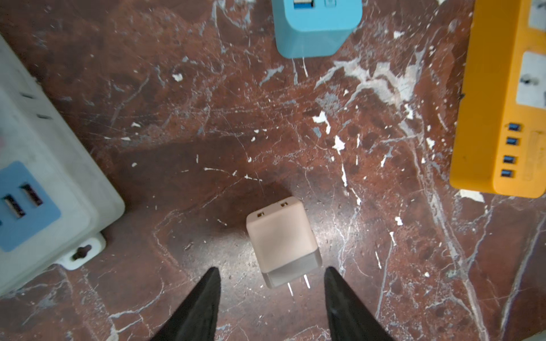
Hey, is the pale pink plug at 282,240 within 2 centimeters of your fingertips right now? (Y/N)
N.

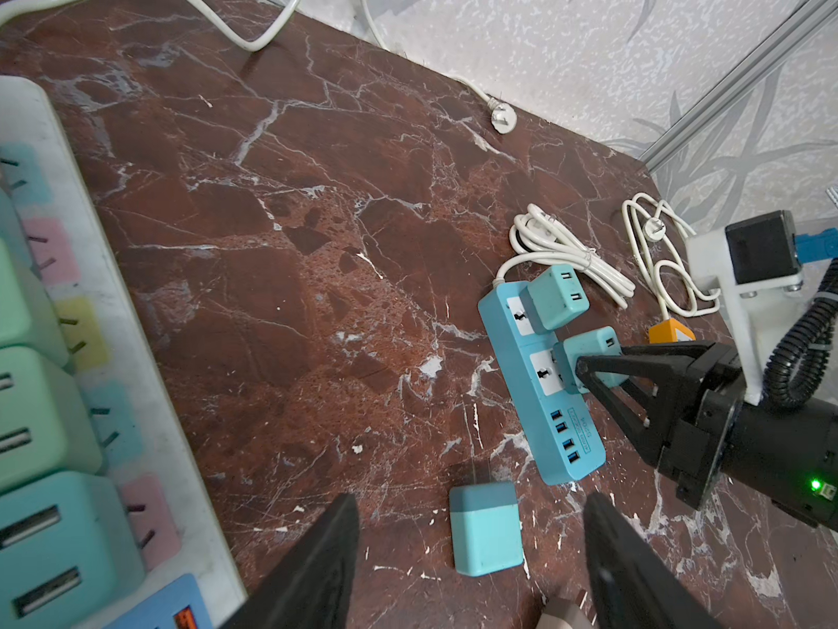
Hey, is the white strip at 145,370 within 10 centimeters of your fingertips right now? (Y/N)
N.

